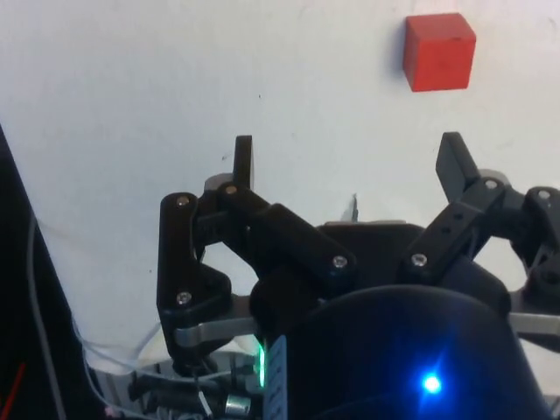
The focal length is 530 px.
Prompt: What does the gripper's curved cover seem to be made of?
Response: It looks like smooth black plastic.

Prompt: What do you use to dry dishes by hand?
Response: A dish towel

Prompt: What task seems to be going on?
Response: The robot seems to be getting ready to pick up a small block from the table.

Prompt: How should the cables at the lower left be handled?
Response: Keep them clear of the moving arm so they don't snag or get pulled.

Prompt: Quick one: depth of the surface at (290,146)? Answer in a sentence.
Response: The estimated depth of the surface at (290,146) from the camera is 570 mm.

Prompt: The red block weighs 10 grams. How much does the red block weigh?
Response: It weighs 10 grams.

